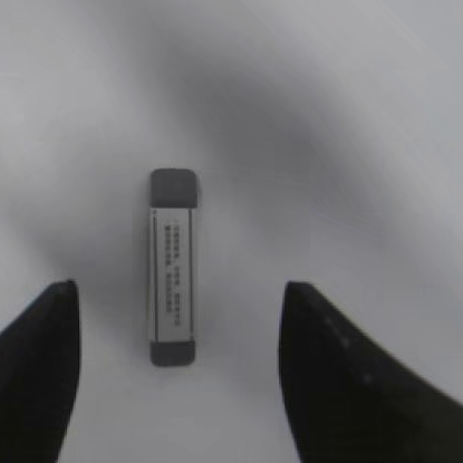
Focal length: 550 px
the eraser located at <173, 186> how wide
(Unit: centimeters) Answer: about 1.6cm
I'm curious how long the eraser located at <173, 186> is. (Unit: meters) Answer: about 0.071m
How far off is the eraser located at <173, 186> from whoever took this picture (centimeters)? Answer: about 19.5cm
